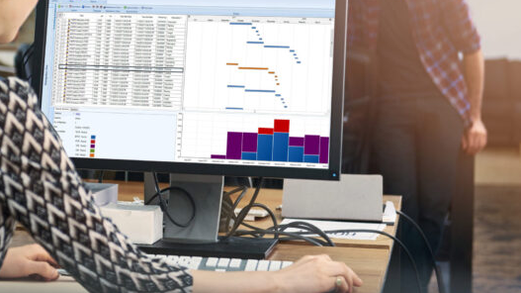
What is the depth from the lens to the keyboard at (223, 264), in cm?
148.0
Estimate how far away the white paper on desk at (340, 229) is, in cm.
180.7
